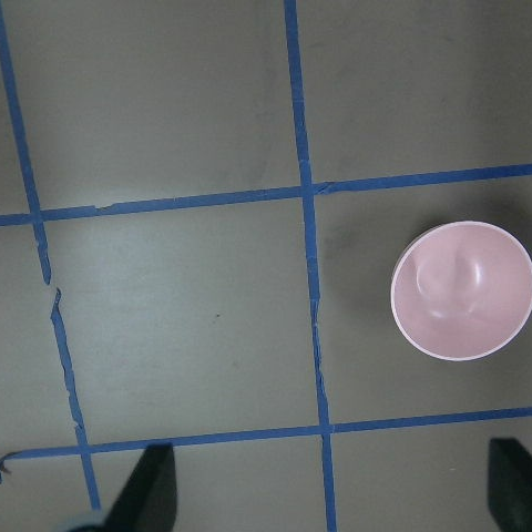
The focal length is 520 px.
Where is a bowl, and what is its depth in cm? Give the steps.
Location: (463, 282)
Endpoints: (463, 222), (463, 360)
Span in the image = 360 − 222 = 138 px
Actual span ≈ 12.1 cm
Distance = focal length × actual span / span in the image = 520 × 12.1 / 138 = 45.6 cm
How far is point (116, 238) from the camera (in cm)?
46.5
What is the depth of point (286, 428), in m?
0.513
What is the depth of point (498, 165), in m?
0.452
